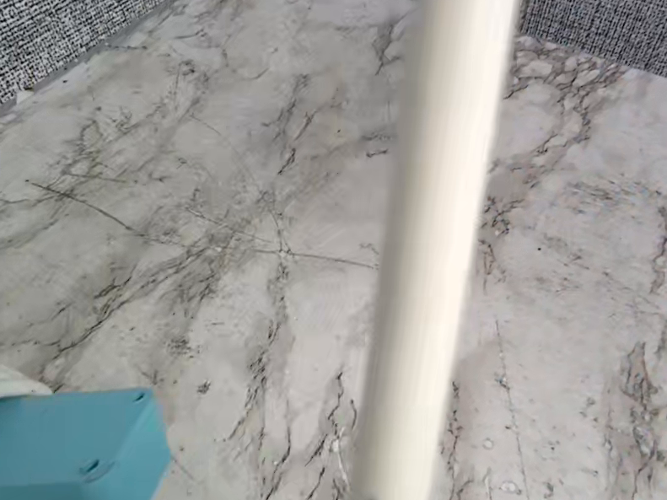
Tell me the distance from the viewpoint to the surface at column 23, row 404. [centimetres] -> 22.9 cm
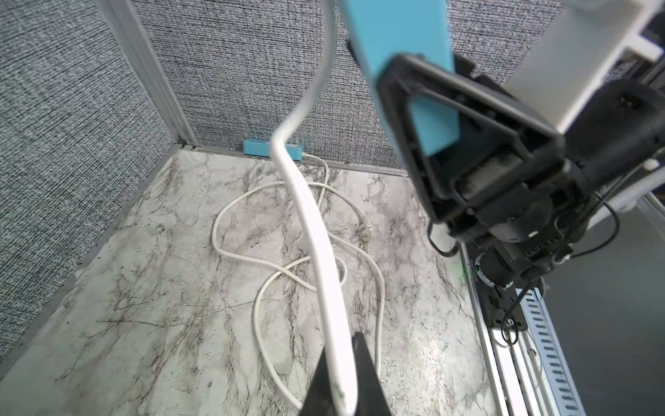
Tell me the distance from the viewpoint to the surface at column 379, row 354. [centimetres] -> 36.4 cm
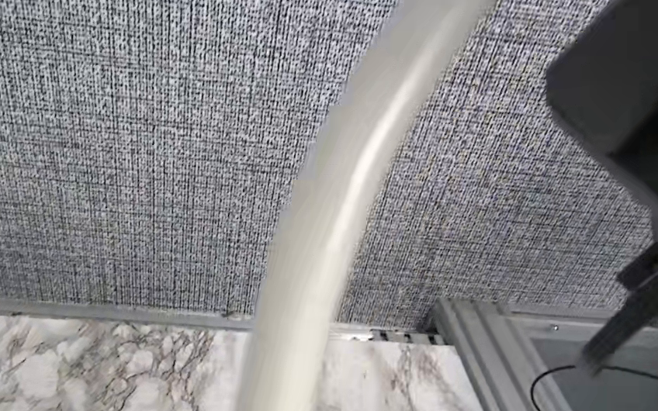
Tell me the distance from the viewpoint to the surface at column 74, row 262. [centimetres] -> 55.0 cm
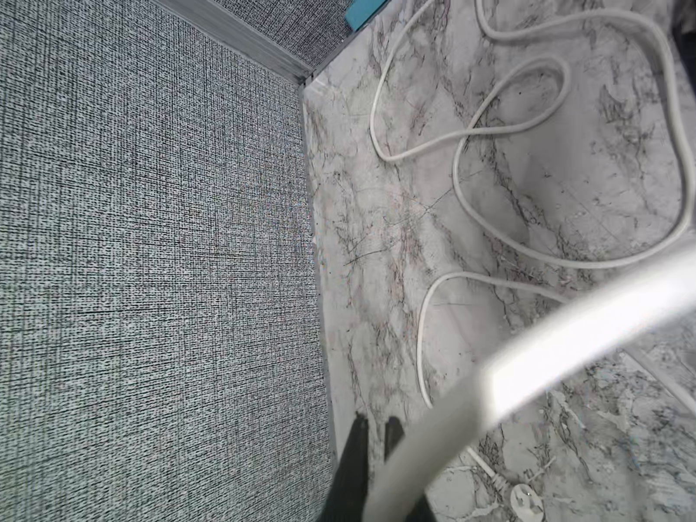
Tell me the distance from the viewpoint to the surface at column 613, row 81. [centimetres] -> 28.0 cm
